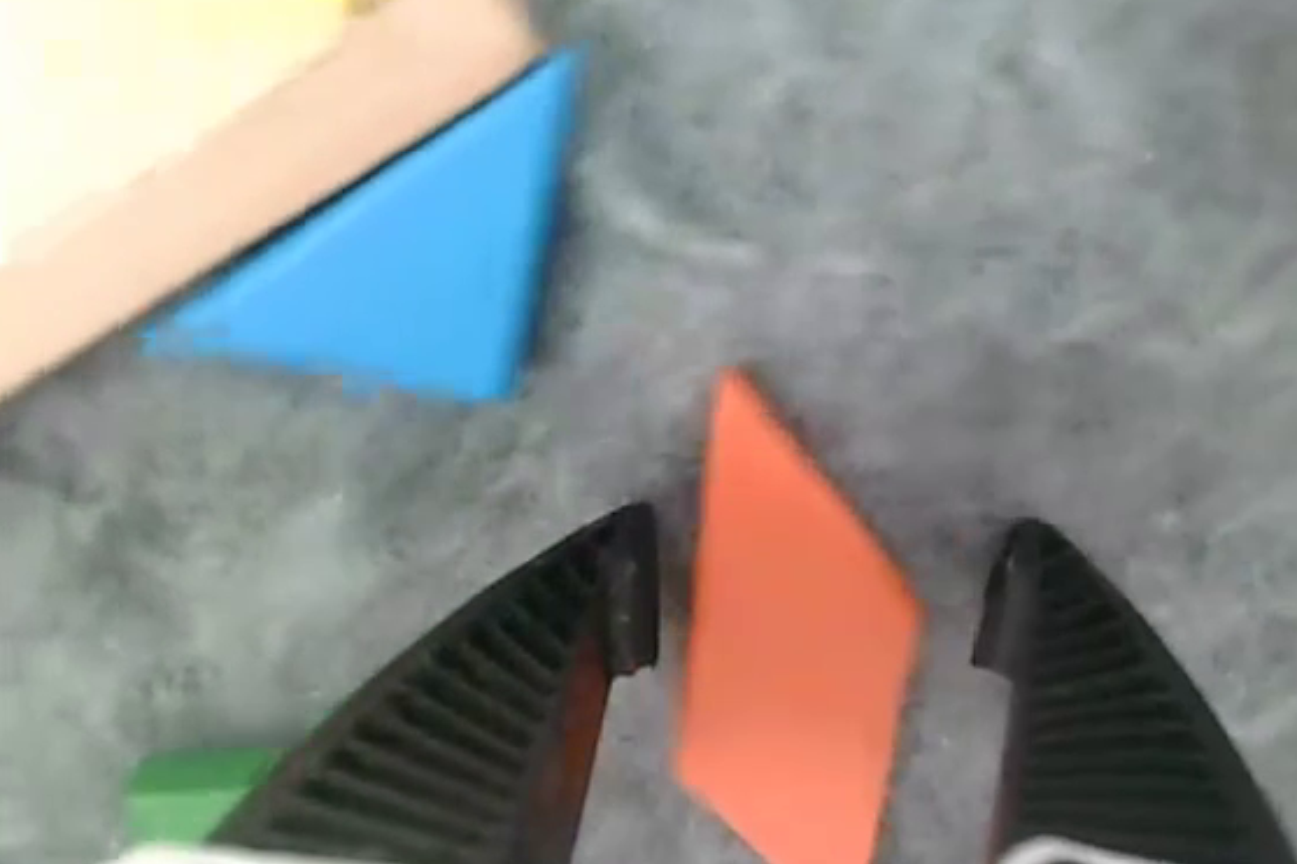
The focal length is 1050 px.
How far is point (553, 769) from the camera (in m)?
0.09
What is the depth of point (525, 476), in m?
0.12
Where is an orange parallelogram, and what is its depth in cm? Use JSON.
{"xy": [792, 643], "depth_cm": 12.1}
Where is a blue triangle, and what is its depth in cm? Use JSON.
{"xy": [401, 271], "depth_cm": 10.0}
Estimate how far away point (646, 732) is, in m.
0.13
